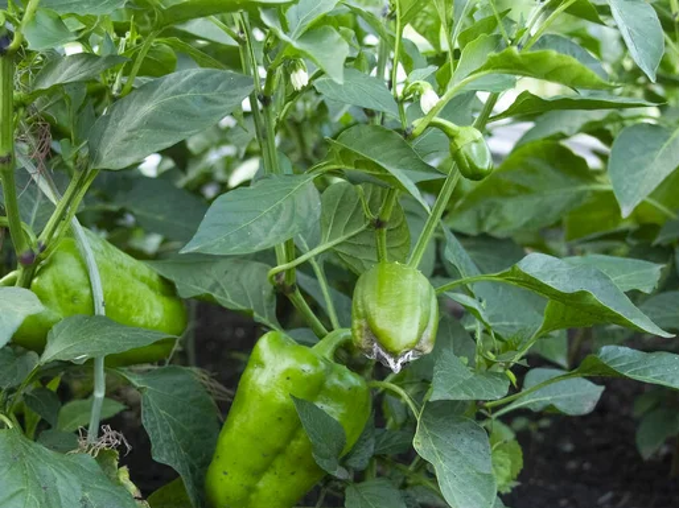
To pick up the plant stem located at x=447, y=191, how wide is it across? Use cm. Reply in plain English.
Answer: In reality, the plant stem located at x=447, y=191 is 0.6 cm wide.
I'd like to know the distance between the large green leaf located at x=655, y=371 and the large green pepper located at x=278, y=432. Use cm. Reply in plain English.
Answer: Measured in 3D, the distance from the large green leaf located at x=655, y=371 to the large green pepper located at x=278, y=432 is 19.8 cm.
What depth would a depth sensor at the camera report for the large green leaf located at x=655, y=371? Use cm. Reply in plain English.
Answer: The large green leaf located at x=655, y=371 is at a depth of 78.0 cm.
